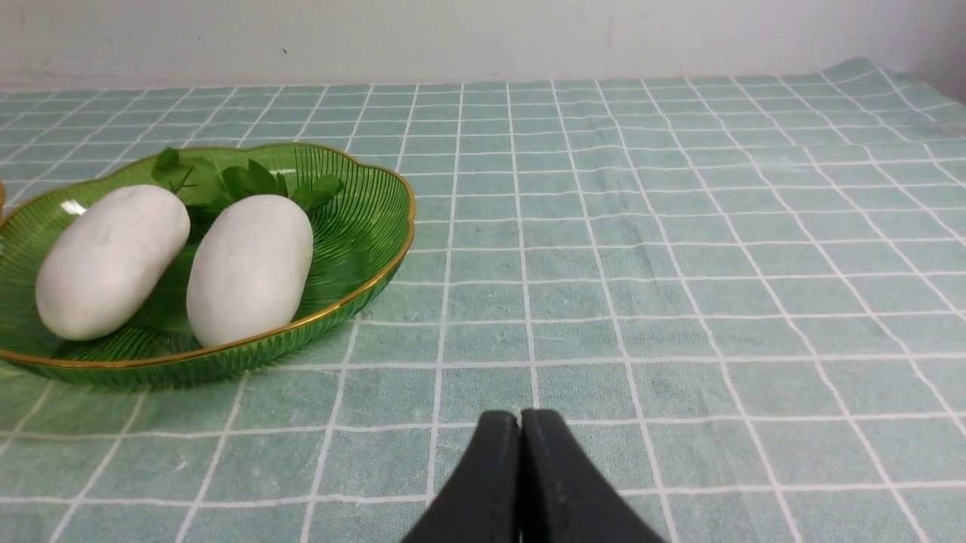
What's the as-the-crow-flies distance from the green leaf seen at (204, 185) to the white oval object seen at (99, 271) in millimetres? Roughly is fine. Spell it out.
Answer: one hundred twenty-nine millimetres
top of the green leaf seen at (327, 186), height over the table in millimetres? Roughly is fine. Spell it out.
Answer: twenty-seven millimetres
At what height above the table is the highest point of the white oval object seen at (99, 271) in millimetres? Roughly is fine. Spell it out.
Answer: fifty-two millimetres
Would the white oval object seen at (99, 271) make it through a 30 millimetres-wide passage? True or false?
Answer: false
